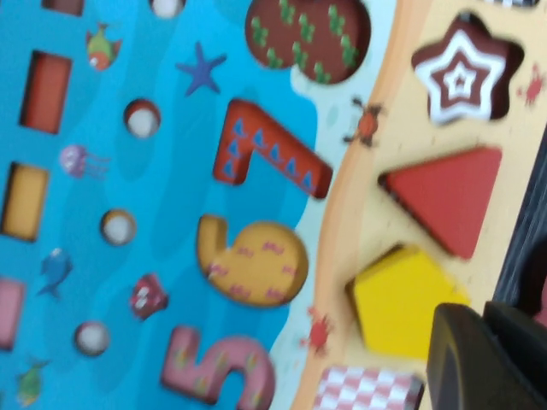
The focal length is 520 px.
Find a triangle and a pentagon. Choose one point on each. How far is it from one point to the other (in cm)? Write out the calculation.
Triangle: pixel (449, 196), depth ≈ 16.6 cm
Pentagon: pixel (402, 299), depth ≈ 17.0 cm
Offset across the image ≈ 3.6 cm
Depth offset = 17.0 − 16.6 = 0.4 cm
Total distance = √(offset across the image² + depth offset²) = √(3.6² + 0.4²) = 3.6 cm
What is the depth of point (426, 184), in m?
0.17
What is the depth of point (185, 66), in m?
0.17
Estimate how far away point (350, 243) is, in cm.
17.4
